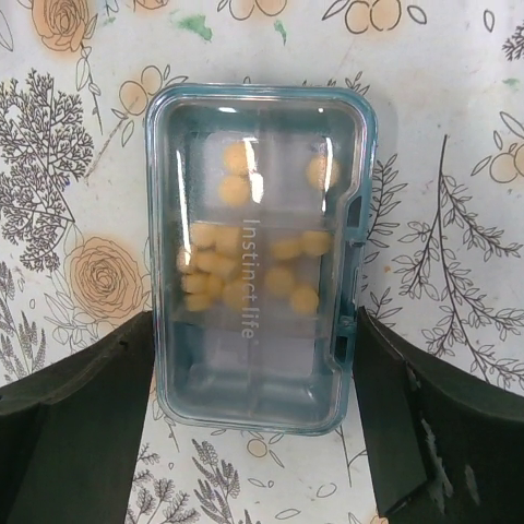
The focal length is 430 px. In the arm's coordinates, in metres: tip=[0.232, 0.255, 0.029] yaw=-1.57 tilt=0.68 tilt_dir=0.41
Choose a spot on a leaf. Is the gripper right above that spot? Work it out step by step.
Leaf: at (0, 27)
Where the gripper would land: (255, 321)
Gap right in the picture ≈ -0.112 m
Gap up in the picture ≈ 0.105 m
Picture right, in the arm's axes = (cos(yaw), sin(yaw)) = (cos(-1.57), sin(-1.57)) = (0.001, -1.000)
Picture up, in the arm's axes = (-sin(yaw), cos(yaw)) = (1.000, 0.001)
Move = gap right × picture right + gap up × picture up = -0.112 × (0.001, -1.000) + 0.105 × (1.000, 0.001) = (0.105, 0.112) m
New position = tip + move = (0.232, 0.255) + (0.105, 0.112) = (0.337, 0.367) m
Distance to move = √(0.105² + 0.112²) = 0.154 m
Lined up (within 0.02 m)? 0.154 ≥ 0.02, so no
